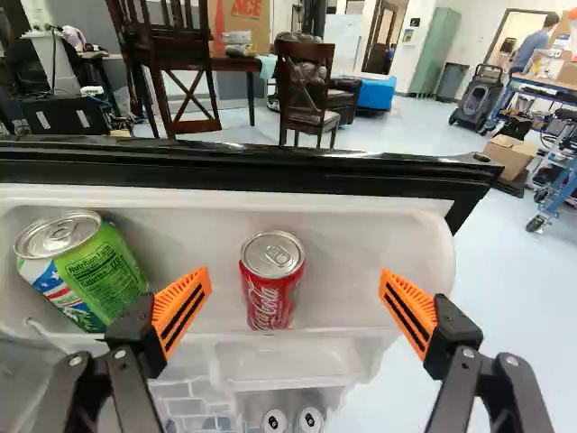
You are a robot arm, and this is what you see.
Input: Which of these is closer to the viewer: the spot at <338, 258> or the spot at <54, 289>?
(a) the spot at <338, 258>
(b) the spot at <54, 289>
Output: b
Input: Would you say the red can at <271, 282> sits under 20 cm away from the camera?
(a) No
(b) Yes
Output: b
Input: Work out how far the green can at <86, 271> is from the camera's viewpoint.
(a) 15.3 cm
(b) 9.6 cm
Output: a
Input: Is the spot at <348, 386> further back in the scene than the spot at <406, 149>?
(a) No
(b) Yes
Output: a
